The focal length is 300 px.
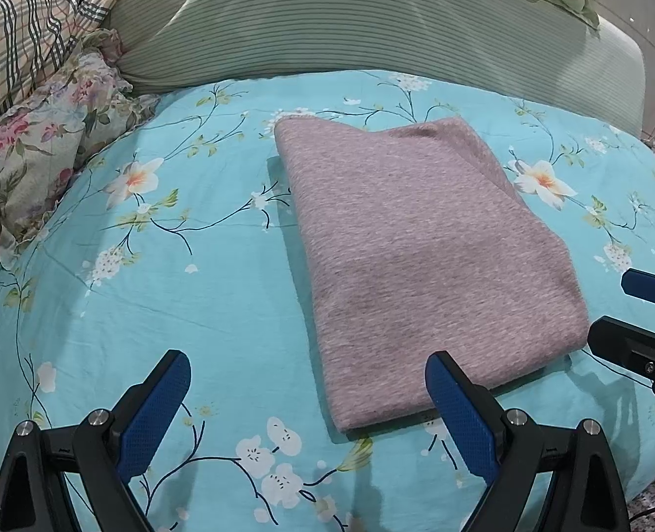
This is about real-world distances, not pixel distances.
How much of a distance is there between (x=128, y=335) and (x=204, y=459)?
0.126 meters

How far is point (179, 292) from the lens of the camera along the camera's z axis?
0.244 metres

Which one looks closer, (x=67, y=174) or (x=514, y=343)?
(x=514, y=343)

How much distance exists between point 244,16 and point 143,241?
0.445m

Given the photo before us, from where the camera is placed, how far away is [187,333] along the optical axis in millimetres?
219

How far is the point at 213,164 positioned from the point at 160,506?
1.231ft

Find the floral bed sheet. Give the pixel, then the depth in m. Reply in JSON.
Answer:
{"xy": [166, 291], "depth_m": 0.244}

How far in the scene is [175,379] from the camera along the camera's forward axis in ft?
0.318

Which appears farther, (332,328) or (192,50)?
(192,50)

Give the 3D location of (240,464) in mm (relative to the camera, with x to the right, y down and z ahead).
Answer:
(-53, 125, 157)

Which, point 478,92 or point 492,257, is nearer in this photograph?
point 492,257

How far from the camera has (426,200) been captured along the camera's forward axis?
9.96 inches

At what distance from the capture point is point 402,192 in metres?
0.259

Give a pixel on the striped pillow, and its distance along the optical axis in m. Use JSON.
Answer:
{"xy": [313, 11], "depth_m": 0.400}

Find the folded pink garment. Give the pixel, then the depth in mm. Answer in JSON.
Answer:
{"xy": [417, 257], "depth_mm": 213}

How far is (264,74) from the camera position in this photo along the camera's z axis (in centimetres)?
50.0

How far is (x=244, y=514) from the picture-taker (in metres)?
0.134

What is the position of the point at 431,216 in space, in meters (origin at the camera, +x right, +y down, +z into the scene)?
(0.085, -0.040, 0.237)

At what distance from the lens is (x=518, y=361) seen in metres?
0.174

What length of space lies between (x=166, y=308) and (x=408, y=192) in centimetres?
23.4
